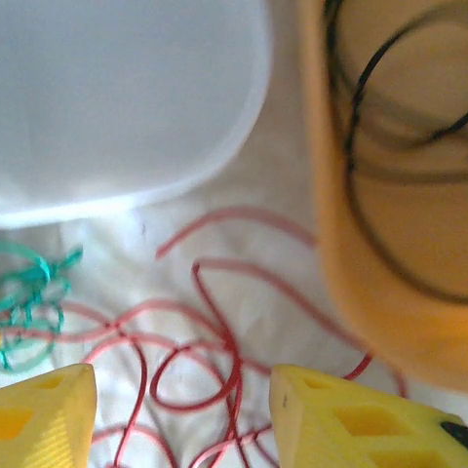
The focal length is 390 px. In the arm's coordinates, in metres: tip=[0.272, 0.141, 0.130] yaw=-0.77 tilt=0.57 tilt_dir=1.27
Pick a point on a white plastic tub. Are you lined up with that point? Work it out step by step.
White plastic tub: at (54, 109)
Going straight down, the gripper lands at: (241, 315)
Offset right in the picture ≈ -0.106 m
Offset up in the picture ≈ 0.118 m
Picture right, in the arm's axes = (cos(yaw), sin(yaw)) = (cos(-0.77), sin(-0.77)) = (0.718, -0.696)
Picture up, in the arm's axes = (-sin(yaw), cos(yaw)) = (0.696, 0.718)
Move = offset right × picture right + offset up × picture up = -0.106 × (0.718, -0.696) + 0.118 × (0.696, 0.718) = (0.006, 0.158) m
Goal = tip + move = (0.272, 0.141) + (0.006, 0.158) = (0.278, 0.299) m
Distance to move = √(0.006² + 0.158²) = 0.158 m
Lined up (within 0.02 m)? 0.158 ≥ 0.02, so no
